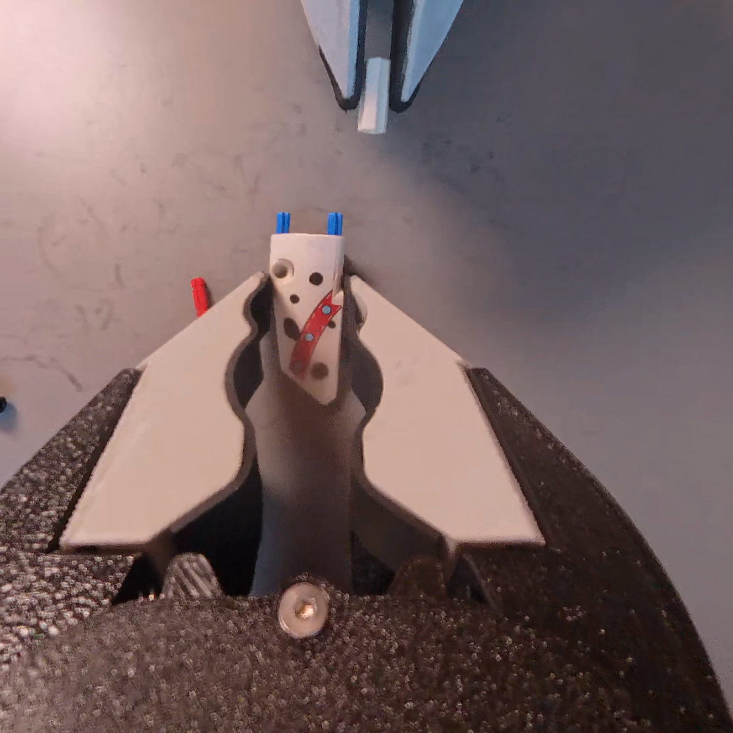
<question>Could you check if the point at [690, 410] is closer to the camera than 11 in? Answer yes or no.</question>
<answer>Yes.</answer>
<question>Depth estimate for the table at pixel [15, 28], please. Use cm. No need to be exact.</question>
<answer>~14 cm.</answer>
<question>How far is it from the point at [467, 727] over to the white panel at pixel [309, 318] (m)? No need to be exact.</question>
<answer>~0.11 m.</answer>
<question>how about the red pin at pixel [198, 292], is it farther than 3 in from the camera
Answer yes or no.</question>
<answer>Yes.</answer>
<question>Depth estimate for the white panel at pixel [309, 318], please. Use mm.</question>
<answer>~142 mm.</answer>
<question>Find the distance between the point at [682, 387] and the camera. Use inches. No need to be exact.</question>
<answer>~7 in.</answer>
